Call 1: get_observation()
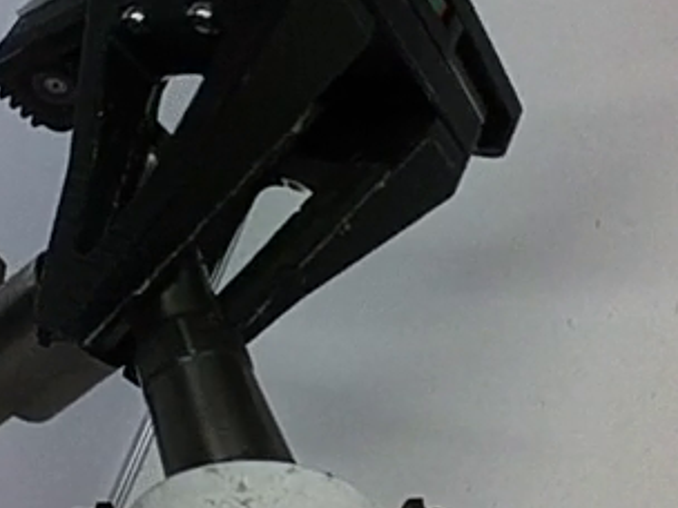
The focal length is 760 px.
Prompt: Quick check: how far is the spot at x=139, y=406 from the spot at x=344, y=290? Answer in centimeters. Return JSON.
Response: {"value_cm": 22.8}

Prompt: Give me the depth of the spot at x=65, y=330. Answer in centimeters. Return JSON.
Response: {"value_cm": 13.1}

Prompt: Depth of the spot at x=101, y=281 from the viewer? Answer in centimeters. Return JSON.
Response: {"value_cm": 12.9}

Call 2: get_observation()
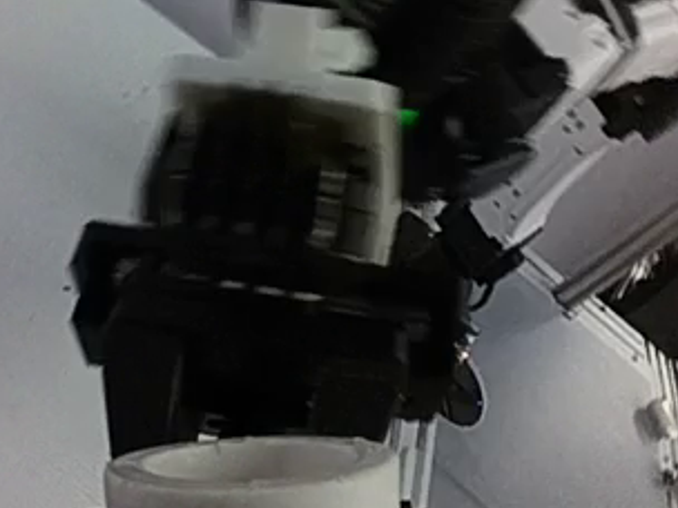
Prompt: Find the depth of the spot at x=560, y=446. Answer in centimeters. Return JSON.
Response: {"value_cm": 82.3}

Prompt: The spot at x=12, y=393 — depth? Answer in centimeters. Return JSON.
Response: {"value_cm": 45.5}

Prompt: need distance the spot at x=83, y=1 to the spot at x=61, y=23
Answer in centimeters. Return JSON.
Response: {"value_cm": 5.7}

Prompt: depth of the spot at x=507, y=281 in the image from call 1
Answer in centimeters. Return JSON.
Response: {"value_cm": 46.7}

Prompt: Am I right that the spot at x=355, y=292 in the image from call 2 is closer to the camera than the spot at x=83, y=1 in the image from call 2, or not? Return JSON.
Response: {"value": true}

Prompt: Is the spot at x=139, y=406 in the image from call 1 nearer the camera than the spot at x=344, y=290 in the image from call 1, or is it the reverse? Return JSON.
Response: {"value": "spot at x=344, y=290 in the image from call 1"}

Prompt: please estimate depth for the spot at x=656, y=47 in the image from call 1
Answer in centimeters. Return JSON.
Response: {"value_cm": 47.9}

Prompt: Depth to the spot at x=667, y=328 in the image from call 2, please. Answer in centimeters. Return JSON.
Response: {"value_cm": 154.3}

